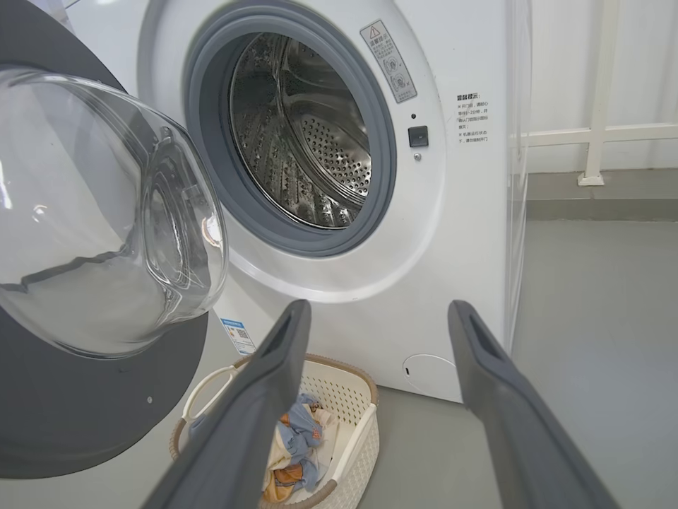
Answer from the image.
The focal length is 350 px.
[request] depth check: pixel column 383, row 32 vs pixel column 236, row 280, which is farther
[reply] Pixel column 236, row 280
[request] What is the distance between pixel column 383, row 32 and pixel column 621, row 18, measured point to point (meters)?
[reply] ~0.837 meters
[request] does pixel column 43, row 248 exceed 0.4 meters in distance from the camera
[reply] No
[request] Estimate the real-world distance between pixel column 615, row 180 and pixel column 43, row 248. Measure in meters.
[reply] ~1.230 meters
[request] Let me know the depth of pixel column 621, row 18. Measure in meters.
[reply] ~0.742 meters
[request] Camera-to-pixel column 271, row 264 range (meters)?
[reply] ~0.587 meters
